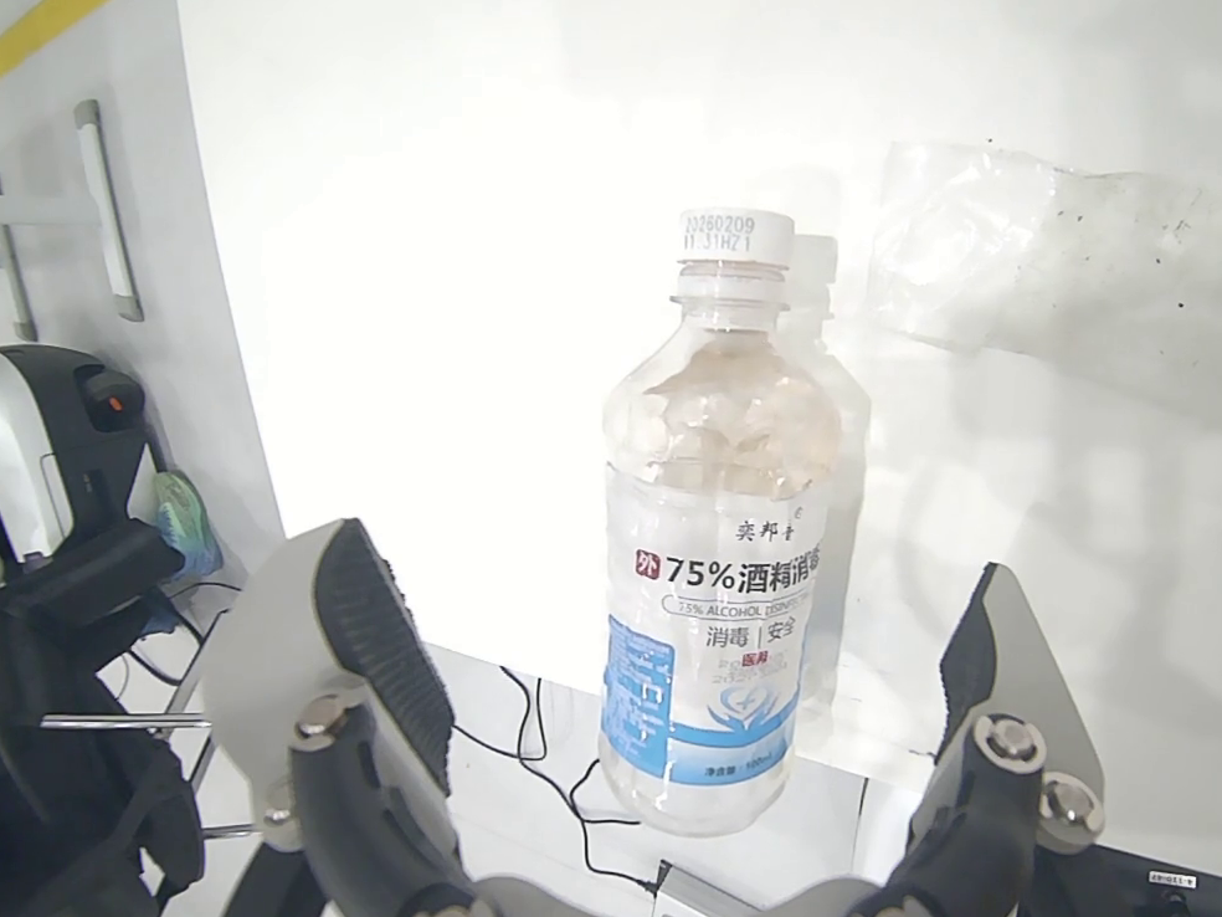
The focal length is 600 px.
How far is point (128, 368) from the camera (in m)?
1.422
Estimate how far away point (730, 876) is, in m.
1.146
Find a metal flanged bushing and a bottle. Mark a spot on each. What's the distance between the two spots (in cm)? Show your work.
Metal flanged bushing: pixel (1006, 741), depth ≈ 8.4 cm
Bottle: pixel (719, 431), depth ≈ 14.9 cm
Difference in the image plane ≈ 6.7 cm
Depth difference = 14.9 - 8.4 = 6.5 cm
Distance = √(difference in the image plane² + depth difference²) = √(6.7² + 6.5²) = 9.3 cm
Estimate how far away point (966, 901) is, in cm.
6.6
